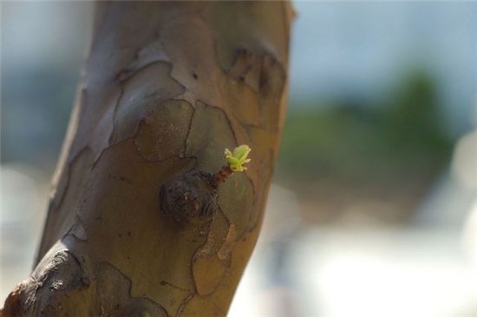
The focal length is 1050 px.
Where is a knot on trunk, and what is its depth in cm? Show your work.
Location: (190, 198)
Edges: (160, 202), (217, 194)
Apparent span = sqrt((217 - 160)^2 + (202 - 194)^2) = 58 px
Real span: about 2.2 cm
Depth = focal length * real span / apparent span = 1050 * 2.2 / 58 = 39.8 cm
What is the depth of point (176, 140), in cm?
42.3
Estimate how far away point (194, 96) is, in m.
0.444
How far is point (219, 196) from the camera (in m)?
0.419
